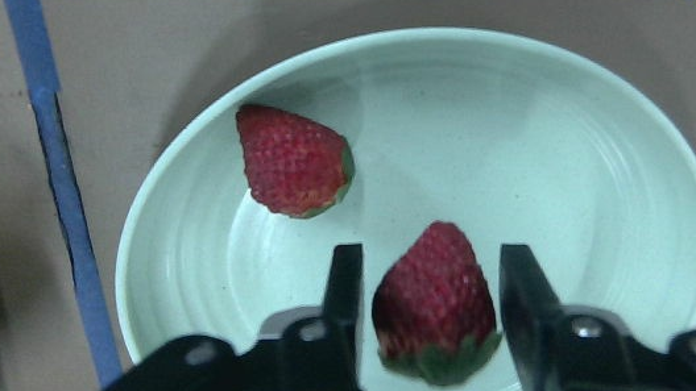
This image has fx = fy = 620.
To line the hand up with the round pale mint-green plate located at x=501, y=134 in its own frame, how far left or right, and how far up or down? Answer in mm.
Aligning the claw with the round pale mint-green plate located at x=501, y=134 in the gripper frame takes 23 mm right and 28 mm up.
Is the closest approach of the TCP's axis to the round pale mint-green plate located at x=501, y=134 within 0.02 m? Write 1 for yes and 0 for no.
0
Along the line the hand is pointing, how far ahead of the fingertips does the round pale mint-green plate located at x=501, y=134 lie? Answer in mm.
The round pale mint-green plate located at x=501, y=134: 46 mm.
